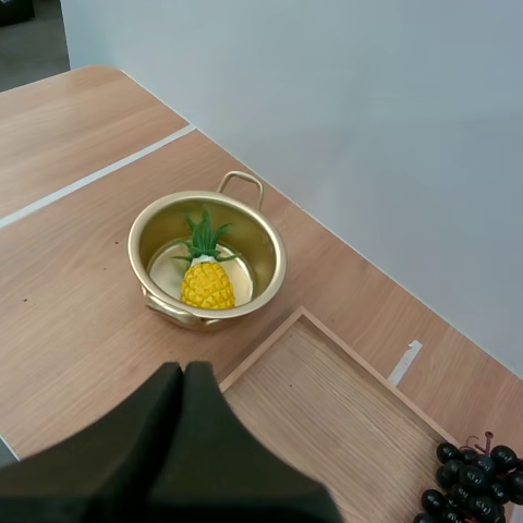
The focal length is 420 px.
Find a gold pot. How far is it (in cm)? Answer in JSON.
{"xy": [256, 272], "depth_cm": 50.1}
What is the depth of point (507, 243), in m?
0.434
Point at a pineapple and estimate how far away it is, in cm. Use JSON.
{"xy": [205, 288], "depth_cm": 42.4}
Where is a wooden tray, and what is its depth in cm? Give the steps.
Position in the image: (304, 392)
Endpoints: (255, 350), (420, 498)
Size in the image = √((420 − 255)² + (498 − 350)²) = 222 px
True size ≈ 20.9 cm
Depth = focal length × true size / size in the image = 420 × 20.9 / 222 = 39.5 cm
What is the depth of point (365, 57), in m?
0.428
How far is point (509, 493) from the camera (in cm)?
35.9
